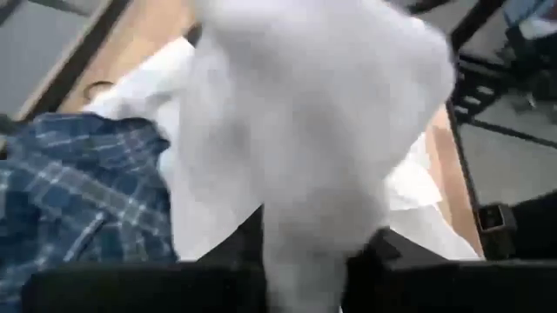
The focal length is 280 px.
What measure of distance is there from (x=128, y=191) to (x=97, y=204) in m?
0.035

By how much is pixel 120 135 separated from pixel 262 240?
0.355 m

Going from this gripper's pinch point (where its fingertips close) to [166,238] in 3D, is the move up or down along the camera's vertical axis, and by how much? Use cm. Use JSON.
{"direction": "down", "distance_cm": 6.7}

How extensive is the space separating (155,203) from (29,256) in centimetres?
13.8

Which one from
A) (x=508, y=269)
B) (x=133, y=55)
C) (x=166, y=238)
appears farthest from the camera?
(x=133, y=55)

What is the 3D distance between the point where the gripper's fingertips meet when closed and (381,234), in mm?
41

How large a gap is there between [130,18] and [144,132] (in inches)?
13.88

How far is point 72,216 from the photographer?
1.010 feet

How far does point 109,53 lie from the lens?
512 millimetres

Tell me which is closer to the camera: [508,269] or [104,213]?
[508,269]

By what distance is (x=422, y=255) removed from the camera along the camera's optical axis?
6.1 cm

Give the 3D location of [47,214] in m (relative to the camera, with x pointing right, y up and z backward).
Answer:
(-0.256, -0.060, -0.307)

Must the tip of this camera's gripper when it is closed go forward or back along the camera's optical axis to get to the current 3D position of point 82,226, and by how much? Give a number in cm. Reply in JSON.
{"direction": "forward", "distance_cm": 19.7}

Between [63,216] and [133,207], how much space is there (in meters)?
0.075

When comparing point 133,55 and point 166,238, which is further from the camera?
point 133,55

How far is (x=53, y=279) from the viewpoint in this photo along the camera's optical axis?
3.5cm

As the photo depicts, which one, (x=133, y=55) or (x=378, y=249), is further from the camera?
(x=133, y=55)

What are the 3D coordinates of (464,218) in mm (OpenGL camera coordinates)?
(326, -105, -497)

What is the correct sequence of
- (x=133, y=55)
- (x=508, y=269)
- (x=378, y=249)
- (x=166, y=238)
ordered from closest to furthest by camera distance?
(x=508, y=269), (x=378, y=249), (x=166, y=238), (x=133, y=55)

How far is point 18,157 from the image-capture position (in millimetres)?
321

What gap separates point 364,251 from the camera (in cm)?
7.1

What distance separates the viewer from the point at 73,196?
1.031 ft

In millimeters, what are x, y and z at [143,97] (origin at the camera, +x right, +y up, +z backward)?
(-195, 88, -398)

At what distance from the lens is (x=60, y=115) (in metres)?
0.356

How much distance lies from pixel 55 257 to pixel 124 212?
0.252 feet

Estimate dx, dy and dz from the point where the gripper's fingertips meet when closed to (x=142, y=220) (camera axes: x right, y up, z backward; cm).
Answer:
(-16.3, -4.8, -20.0)

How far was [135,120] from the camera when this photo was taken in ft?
1.264
